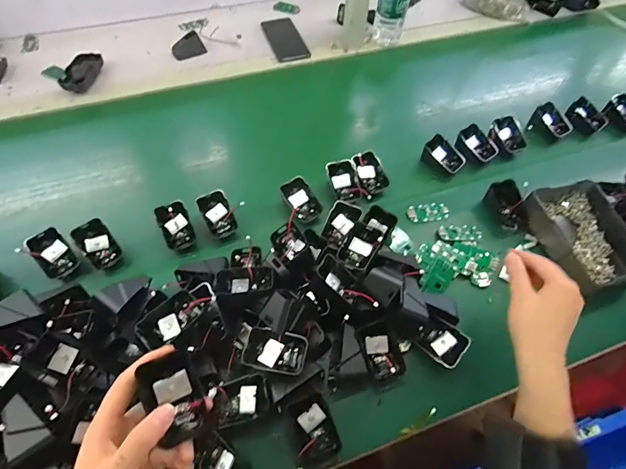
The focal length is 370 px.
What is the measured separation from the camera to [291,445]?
0.417 metres

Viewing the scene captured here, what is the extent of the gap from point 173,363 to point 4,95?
74.1 cm

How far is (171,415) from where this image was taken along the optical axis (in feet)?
0.951

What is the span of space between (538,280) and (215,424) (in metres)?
0.388

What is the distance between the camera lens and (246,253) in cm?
51.9

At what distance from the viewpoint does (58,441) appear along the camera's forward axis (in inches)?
14.13

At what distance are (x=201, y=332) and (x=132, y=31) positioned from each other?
0.773 m

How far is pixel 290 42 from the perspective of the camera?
83.9 cm

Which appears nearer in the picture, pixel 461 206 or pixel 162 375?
pixel 162 375

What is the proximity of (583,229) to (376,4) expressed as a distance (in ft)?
2.020

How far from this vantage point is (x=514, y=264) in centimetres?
42.0

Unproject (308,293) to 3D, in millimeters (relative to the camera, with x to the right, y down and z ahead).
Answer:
(-5, 78, 484)

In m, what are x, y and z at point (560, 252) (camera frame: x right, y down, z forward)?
(0.345, 0.025, 0.518)

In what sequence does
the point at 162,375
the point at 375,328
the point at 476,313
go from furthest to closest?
the point at 476,313 → the point at 375,328 → the point at 162,375

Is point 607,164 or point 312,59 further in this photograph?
point 312,59

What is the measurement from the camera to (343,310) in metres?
0.455

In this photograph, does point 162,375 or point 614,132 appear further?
point 614,132

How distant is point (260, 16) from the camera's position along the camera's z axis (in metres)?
0.903

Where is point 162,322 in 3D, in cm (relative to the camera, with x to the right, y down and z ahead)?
(-17.4, 10.1, 42.9)

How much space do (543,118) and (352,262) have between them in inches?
19.53

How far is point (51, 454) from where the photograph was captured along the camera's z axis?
35.9cm

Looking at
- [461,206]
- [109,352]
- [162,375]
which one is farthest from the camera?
[461,206]

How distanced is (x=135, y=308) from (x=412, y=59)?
0.765m
